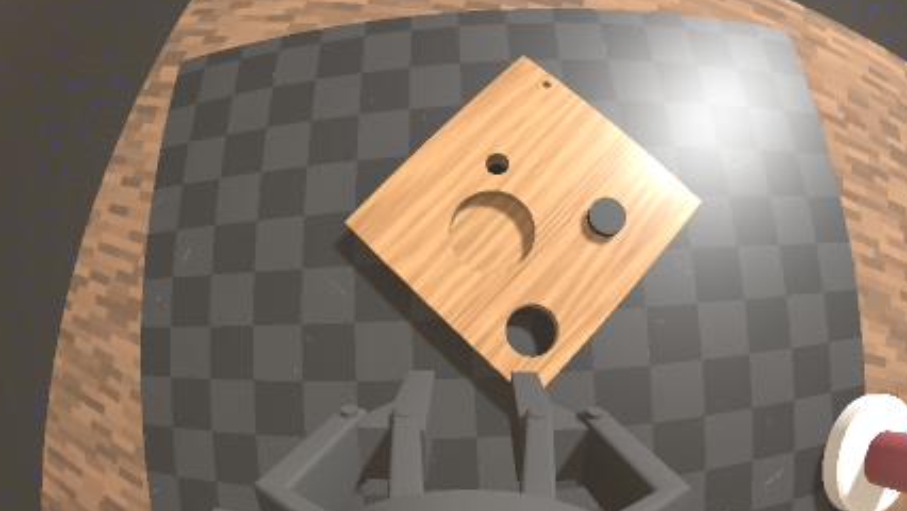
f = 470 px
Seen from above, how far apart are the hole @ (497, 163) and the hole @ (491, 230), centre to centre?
4 centimetres
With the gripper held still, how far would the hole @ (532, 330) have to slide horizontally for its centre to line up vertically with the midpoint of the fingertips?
4 centimetres
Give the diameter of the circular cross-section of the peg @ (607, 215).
2 centimetres
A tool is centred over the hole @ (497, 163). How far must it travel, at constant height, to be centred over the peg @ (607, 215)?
7 centimetres
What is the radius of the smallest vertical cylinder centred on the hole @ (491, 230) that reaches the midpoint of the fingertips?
9 centimetres
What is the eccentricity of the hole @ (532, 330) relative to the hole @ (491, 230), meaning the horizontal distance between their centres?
6 centimetres
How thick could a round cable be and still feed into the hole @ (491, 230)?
5 centimetres
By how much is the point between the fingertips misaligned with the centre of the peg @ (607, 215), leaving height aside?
12 centimetres
